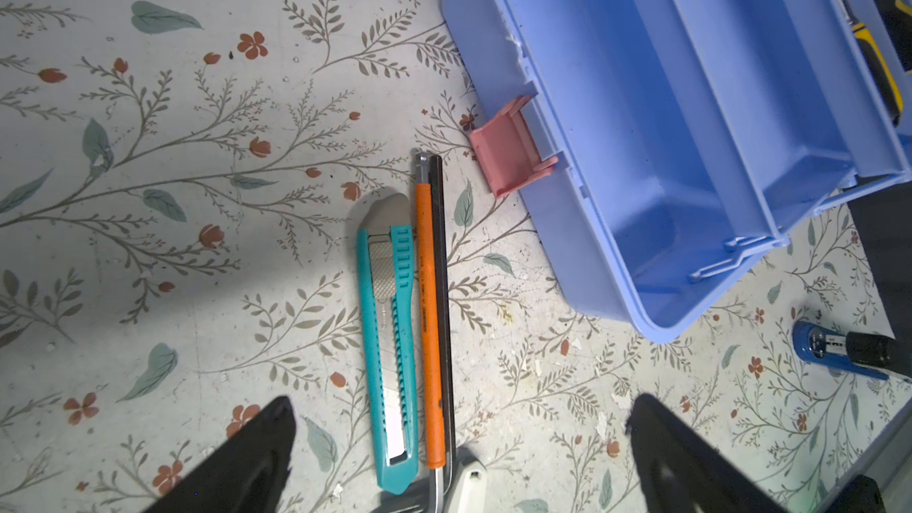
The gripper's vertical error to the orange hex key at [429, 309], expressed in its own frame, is 5 centimetres down.
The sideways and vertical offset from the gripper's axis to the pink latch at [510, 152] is 3 centimetres right and 2 centimetres up.
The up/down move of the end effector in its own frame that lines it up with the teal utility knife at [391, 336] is 6 centimetres down.
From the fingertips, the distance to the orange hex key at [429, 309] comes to 12 centimetres.
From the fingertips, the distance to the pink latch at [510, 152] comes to 17 centimetres.
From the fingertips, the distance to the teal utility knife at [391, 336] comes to 12 centimetres.
